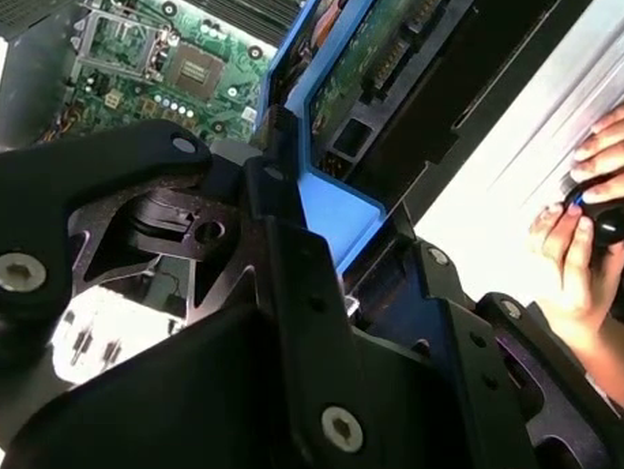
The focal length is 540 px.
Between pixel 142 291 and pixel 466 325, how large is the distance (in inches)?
12.70

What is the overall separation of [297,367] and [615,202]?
1.621ft

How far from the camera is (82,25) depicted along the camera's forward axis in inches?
15.19

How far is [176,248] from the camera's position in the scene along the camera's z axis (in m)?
0.116

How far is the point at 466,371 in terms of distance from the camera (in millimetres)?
90

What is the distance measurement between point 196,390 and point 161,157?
49 mm

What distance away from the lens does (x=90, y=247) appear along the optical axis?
0.094 m

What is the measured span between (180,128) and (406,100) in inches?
2.04

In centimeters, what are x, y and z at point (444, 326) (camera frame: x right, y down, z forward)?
(2.4, 1.7, 10.1)

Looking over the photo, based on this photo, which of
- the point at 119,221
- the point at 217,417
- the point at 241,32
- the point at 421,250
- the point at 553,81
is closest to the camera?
the point at 217,417

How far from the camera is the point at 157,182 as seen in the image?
0.325 feet

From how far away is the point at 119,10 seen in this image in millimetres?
400

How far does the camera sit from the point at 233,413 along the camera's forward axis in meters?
0.070

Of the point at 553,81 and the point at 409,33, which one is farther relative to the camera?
the point at 553,81

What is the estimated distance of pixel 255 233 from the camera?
98mm

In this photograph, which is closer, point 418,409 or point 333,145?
point 418,409

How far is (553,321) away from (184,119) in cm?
42.9

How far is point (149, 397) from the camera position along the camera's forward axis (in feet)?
0.215

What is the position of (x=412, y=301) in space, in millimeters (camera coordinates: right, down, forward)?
(22, 15, 119)

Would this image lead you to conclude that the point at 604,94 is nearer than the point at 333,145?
No

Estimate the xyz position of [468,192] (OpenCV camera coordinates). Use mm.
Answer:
(151, -41, 530)

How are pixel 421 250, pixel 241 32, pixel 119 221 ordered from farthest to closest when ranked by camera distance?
1. pixel 241 32
2. pixel 421 250
3. pixel 119 221
